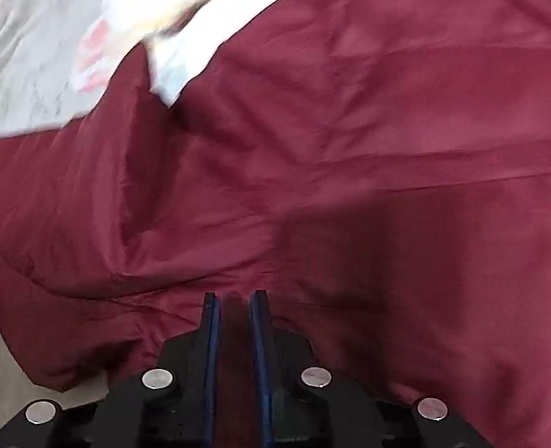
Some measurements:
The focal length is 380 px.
### Find which of point 441,42 and point 167,17 lies farther from the camera. Tell me briefly.
Point 167,17, it's more distant.

### Depth of the maroon puffer jacket seen at 414,179 from the viewer? A rough figure will do. Tell me briefly.
About 14 cm.

### Looking at this photo, would you say point 548,197 is nearer to the camera than point 265,393?
No.

### Estimate the camera's range to point 414,117. A rough figure will do. Tell me briefly.
About 15 cm from the camera.

### Now determine: point 19,422 or point 425,308, which is farther from the camera? Tell me briefly.
Point 425,308 is the farther one.

### In the actual world, point 441,42 is how far from the maroon puffer jacket seen at 414,179? A rough figure will do. Tell me briefly.
Approximately 8 cm.

### dist point 548,197 to point 265,393? A rough figure will do. Tell me briefly.
Just about 12 cm.

